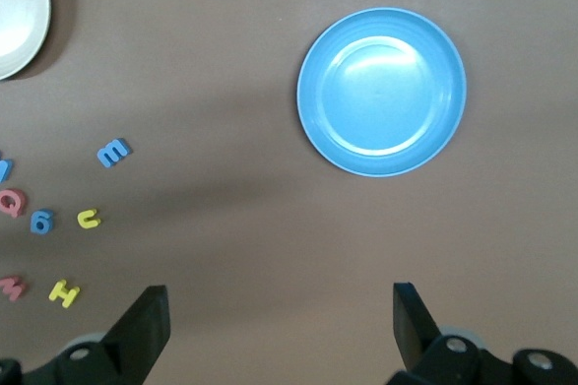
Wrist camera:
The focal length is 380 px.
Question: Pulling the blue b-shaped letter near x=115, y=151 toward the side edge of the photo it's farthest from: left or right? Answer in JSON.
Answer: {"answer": "right"}

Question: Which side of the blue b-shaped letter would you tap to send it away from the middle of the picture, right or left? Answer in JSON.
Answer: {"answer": "right"}

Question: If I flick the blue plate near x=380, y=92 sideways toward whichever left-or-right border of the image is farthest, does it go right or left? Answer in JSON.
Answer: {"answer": "left"}

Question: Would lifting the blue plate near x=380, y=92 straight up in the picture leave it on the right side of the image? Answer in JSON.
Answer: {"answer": "yes"}

